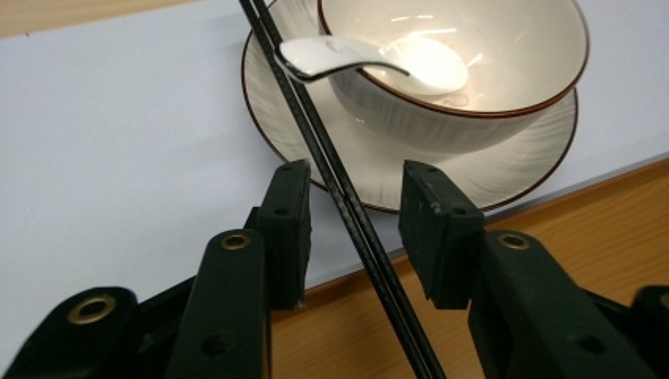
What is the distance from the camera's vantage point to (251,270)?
0.065 m

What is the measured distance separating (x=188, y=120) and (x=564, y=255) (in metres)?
0.216

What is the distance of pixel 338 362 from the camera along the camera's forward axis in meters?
0.142

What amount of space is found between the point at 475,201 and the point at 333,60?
0.095m

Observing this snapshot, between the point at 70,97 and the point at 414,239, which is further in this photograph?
the point at 70,97

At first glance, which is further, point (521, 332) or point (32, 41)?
point (32, 41)

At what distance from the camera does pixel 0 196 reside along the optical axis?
172 mm

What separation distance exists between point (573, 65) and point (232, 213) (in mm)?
166

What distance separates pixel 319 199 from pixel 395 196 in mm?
40

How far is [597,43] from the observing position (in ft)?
0.806

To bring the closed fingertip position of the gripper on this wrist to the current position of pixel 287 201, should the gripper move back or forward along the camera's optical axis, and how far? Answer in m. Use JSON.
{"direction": "back", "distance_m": 0.028}

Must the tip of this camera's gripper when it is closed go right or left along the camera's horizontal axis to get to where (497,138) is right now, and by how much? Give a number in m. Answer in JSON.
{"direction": "right", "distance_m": 0.056}

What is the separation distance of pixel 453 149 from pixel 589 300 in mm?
95

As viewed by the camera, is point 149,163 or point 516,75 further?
point 149,163

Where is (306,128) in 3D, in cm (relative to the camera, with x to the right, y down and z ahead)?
(-1.3, -2.7, 15.4)

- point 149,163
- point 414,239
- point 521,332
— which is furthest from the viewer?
point 149,163

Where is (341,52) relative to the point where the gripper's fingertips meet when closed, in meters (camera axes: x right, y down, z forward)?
(-0.008, -0.048, 0.004)

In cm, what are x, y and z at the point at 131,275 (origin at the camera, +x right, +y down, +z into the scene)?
(-9.6, 4.0, 16.0)

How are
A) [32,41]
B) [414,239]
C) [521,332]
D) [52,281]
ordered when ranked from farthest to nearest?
[32,41] > [52,281] > [414,239] > [521,332]

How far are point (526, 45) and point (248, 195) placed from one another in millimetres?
157

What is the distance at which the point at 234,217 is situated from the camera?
0.176 metres

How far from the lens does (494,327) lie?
7.3 centimetres

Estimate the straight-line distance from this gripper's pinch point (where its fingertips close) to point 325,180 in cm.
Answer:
3.6

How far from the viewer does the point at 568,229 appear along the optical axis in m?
0.177

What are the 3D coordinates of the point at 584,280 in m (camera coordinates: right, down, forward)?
(0.121, 0.044, 0.165)

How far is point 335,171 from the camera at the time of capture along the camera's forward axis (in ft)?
0.472

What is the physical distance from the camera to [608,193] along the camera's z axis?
185 mm
